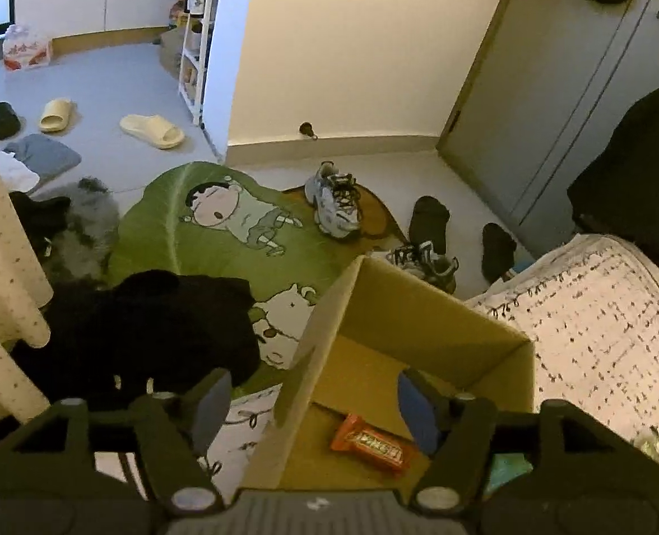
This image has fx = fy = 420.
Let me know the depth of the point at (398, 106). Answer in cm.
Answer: 140.6 cm
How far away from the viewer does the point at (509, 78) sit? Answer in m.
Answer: 1.301 m
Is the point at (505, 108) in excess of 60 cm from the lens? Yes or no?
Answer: yes
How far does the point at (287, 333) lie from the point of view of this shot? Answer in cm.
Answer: 89.1 cm
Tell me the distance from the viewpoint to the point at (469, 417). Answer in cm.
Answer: 8.7 cm
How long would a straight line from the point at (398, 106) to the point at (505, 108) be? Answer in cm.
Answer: 39.9 cm
